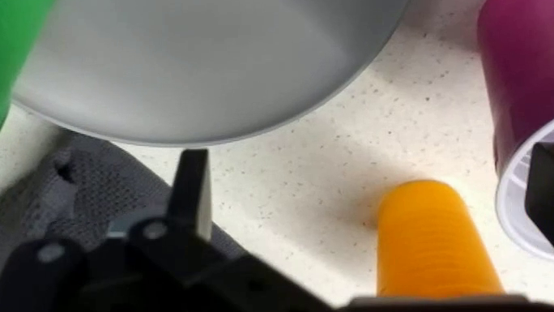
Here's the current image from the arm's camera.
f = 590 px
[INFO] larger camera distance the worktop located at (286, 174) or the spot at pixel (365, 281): the spot at pixel (365, 281)
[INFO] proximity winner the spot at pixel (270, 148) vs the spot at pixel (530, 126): the spot at pixel (530, 126)
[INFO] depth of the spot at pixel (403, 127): 36 centimeters
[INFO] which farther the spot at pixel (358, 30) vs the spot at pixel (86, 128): the spot at pixel (86, 128)
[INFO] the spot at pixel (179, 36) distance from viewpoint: 31 centimeters
